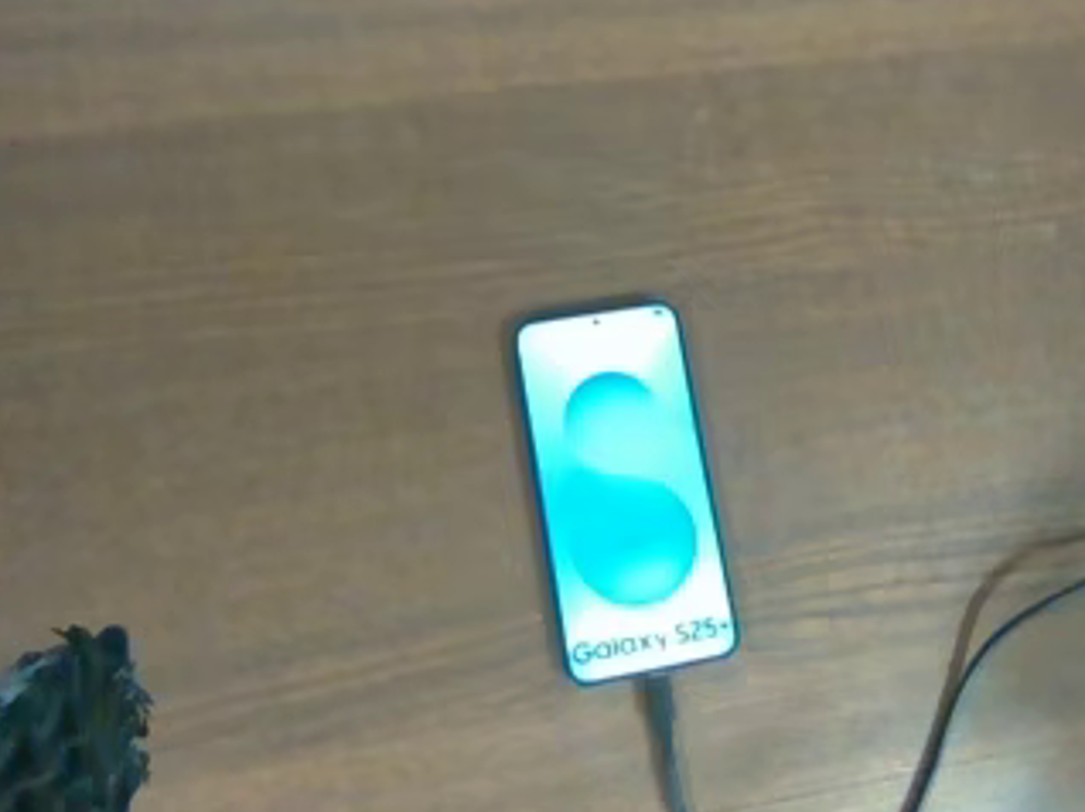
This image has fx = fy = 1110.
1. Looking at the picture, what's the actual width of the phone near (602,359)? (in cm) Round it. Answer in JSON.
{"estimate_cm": 7}
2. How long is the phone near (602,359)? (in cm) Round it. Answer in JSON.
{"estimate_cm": 16}
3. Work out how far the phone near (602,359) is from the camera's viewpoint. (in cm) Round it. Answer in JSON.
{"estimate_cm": 50}
